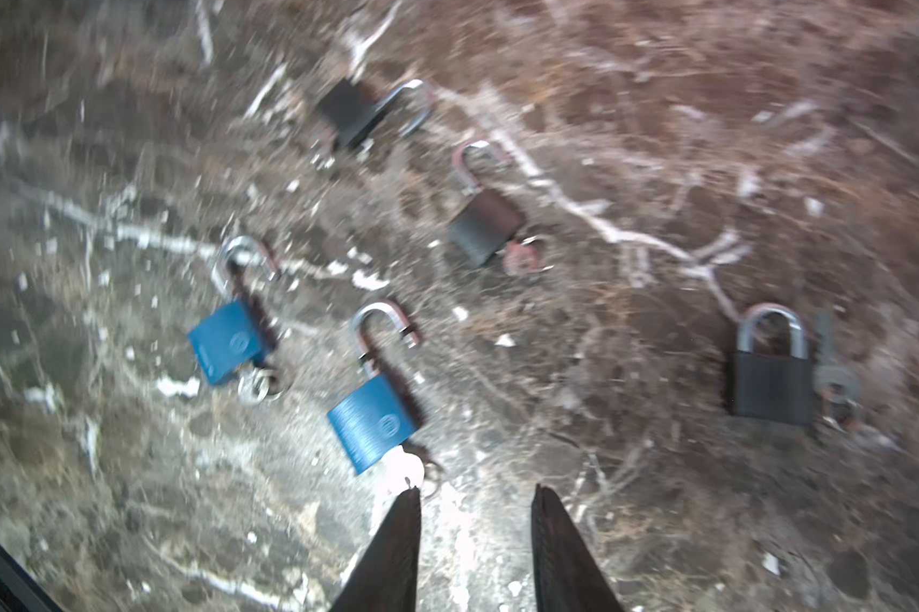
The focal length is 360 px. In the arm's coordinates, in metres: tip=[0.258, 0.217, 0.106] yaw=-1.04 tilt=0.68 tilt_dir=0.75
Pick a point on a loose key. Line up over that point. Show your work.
Loose key: pixel (832, 369)
Spot straight below the gripper: (500, 444)
Error right in the image ≈ 0.153 m
Error up in the image ≈ 0.034 m
Image right, in the arm's axes = (cos(yaw), sin(yaw)) = (cos(-1.04), sin(-1.04)) = (0.506, -0.862)
Image up, in the arm's axes = (-sin(yaw), cos(yaw)) = (0.862, 0.506)
Move = error right × image right + error up × image up = 0.153 × (0.506, -0.862) + 0.034 × (0.862, 0.506) = (0.107, -0.115) m
Target = tip + move = (0.258, 0.217) + (0.107, -0.115) = (0.365, 0.102) m
Distance to move = √(0.107² + (-0.115)²) = 0.157 m
Already lined up (within 0.02 m)? 0.157 ≥ 0.02, so no
